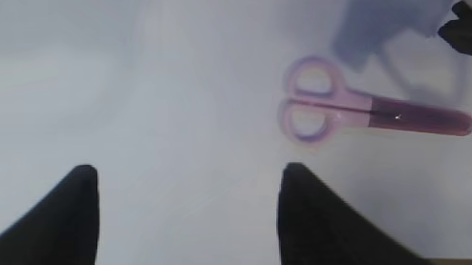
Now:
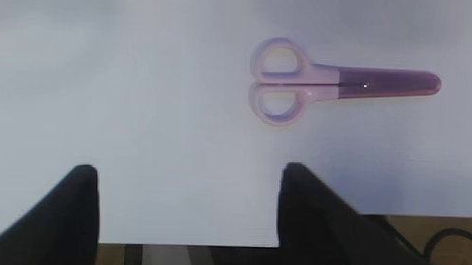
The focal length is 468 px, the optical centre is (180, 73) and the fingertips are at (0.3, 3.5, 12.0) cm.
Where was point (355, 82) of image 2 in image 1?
[387, 111]
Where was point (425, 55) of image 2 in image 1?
[460, 96]
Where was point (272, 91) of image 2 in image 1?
[302, 109]
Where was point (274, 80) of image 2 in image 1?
[306, 99]
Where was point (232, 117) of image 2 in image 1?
[261, 138]
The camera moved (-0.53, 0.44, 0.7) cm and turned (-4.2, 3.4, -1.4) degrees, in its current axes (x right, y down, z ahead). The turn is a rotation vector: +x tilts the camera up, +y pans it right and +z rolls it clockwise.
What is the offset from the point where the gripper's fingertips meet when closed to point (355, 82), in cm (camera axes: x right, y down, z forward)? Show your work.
Match in image 1: (387, 111)
Lens distortion: small
Without the rotation = (387, 111) rotated by (4.2, -3.4, 1.4) degrees = (353, 81)
Disparity in x = 353 - 355 = -2 px, too small to triangulate
Depth ≈ 30.1 cm
Right of the camera ≈ 11.1 cm
Down from the camera ≈ 0.6 cm
From the fingertips = (right, down, depth) - fingertips = (11.1, 0.6, 30.1) - (0.3, 3.5, 12.0) = (10.8, -2.9, 18.1) cm
Is that point where the fingertips would close? no
